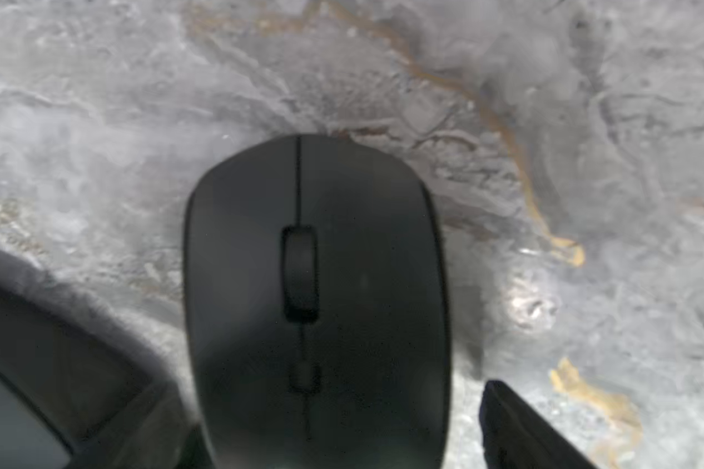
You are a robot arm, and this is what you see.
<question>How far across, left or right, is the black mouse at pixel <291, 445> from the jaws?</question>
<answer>left by 0.8cm</answer>
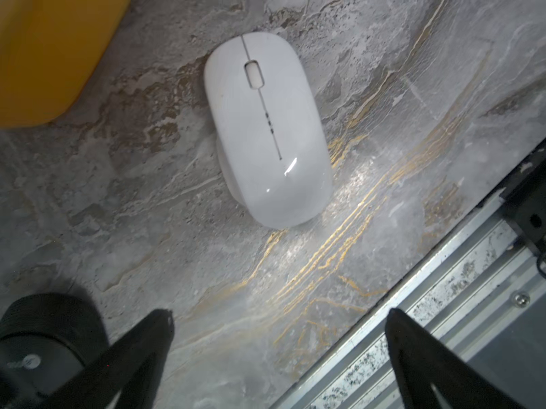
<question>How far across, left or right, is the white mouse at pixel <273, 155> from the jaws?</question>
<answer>left by 0.4cm</answer>
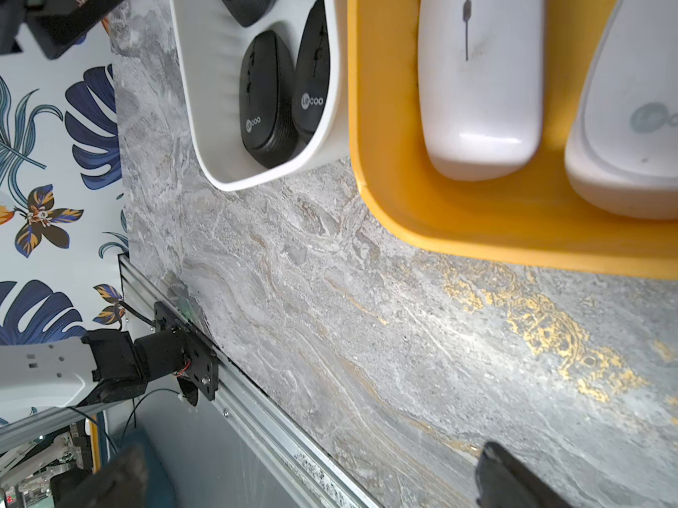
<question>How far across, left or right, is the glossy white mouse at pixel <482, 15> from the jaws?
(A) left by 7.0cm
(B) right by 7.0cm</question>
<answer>(B) right by 7.0cm</answer>
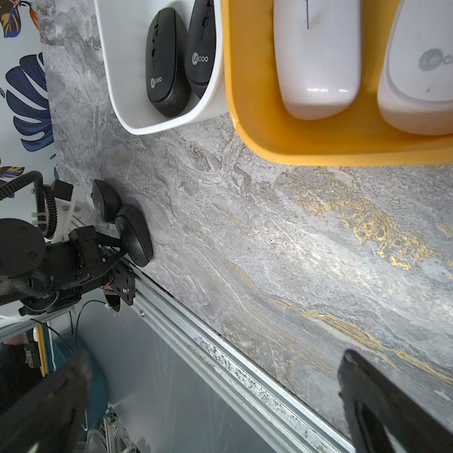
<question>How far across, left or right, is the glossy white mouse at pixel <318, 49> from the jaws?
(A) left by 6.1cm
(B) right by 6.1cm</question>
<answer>(B) right by 6.1cm</answer>
